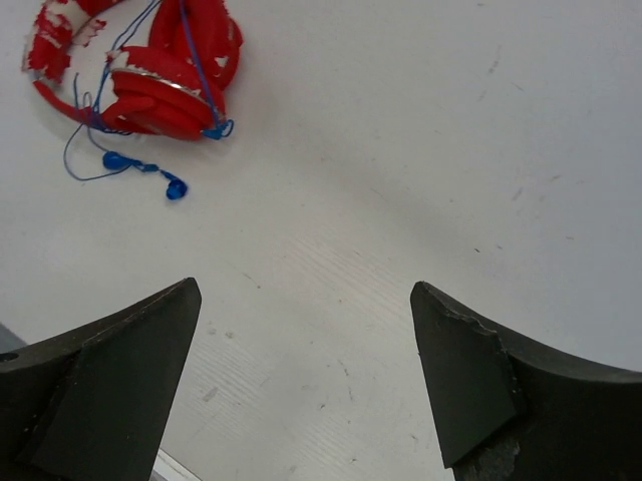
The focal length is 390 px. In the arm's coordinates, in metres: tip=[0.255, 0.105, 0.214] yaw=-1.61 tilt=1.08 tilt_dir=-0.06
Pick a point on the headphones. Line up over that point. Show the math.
Headphones: at (171, 82)
Where the gripper would land: (303, 308)
Offset right in the image ~ -0.104 m
Offset up in the image ~ 0.164 m
Image right, in the arm's axes = (cos(yaw), sin(yaw)) = (cos(-1.61), sin(-1.61)) = (-0.039, -0.999)
Image up, in the arm's axes = (-sin(yaw), cos(yaw)) = (0.999, -0.039)
Move = offset right * image right + offset up * image up = -0.104 * (-0.039, -0.999) + 0.164 * (0.999, -0.039) = (0.168, 0.097) m
Target = tip + move = (0.255, 0.105) + (0.168, 0.097) = (0.423, 0.202) m
Distance to move = sqrt(0.168**2 + 0.097**2) = 0.194 m
Already lined up (within 0.02 m)? 0.194 >= 0.02, so no
